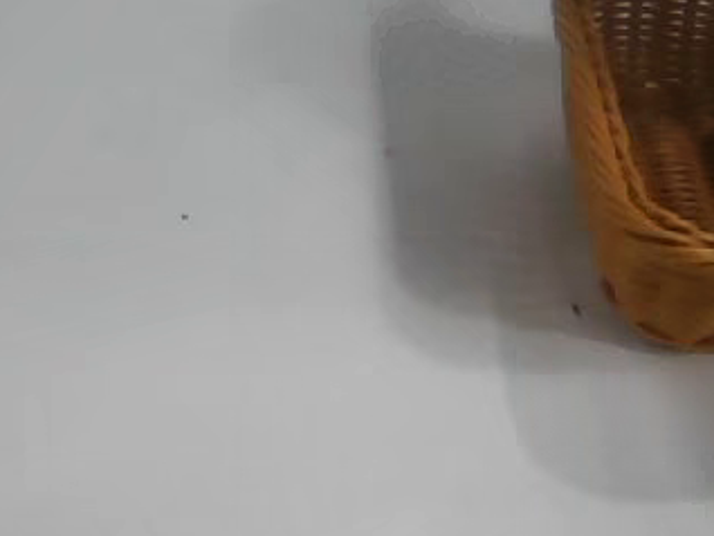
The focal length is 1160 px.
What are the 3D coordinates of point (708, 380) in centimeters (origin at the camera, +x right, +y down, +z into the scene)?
(13.3, 4.3, 43.6)

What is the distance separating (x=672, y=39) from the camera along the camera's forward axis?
515 millimetres

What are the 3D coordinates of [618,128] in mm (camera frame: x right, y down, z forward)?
(90, -48, 398)

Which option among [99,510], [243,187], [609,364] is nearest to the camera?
[99,510]

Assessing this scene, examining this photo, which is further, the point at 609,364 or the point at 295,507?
the point at 609,364

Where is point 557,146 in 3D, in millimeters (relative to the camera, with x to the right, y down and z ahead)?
(89, -54, 516)

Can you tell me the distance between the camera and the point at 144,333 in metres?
0.44

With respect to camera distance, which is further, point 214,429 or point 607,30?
point 607,30

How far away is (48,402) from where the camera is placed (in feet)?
1.36

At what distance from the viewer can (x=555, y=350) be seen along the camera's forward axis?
1.446ft

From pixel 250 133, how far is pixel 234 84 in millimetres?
34

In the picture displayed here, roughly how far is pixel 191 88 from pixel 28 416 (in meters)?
0.18

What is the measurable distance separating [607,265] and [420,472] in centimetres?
10.0

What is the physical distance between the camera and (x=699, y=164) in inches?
19.79

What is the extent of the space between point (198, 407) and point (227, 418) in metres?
0.01

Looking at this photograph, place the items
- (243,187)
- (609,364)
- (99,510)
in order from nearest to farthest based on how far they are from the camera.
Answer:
(99,510) → (609,364) → (243,187)

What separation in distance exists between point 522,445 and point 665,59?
0.21m

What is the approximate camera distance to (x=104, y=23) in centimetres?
55.7

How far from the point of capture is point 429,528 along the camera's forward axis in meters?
0.39

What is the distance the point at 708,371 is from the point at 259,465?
0.17 m

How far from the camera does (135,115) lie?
515mm

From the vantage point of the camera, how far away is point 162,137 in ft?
1.66

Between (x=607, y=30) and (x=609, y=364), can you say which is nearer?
(x=609, y=364)
